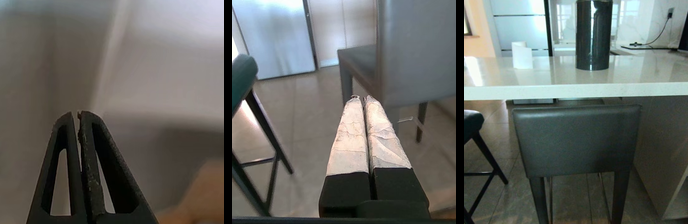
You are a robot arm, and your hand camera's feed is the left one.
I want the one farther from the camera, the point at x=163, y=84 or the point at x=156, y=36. the point at x=156, y=36
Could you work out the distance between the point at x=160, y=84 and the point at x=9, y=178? roughly 55.9cm
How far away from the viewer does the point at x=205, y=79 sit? roughly 66.4cm
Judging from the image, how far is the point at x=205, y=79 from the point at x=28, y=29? roughly 140.2cm
